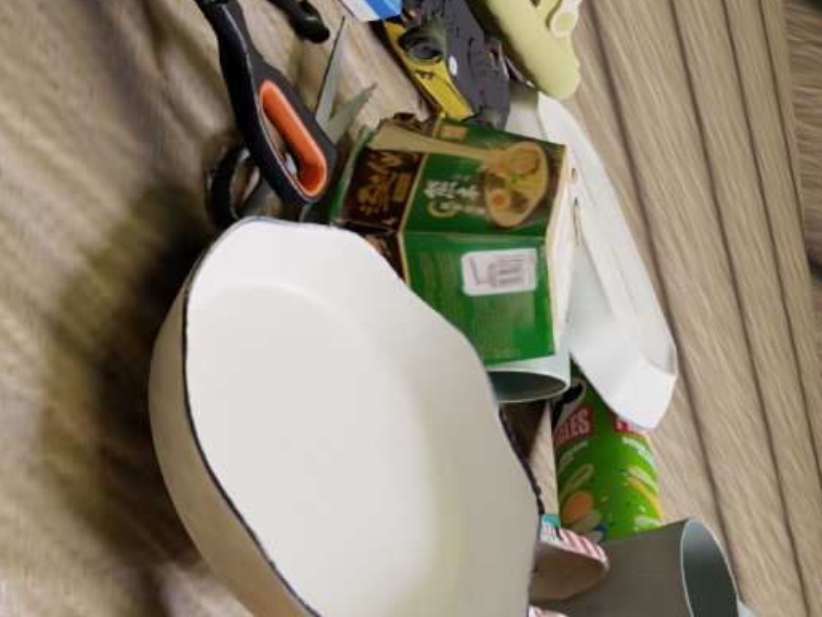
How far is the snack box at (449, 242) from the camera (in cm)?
74.8
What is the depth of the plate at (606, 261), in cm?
99.5
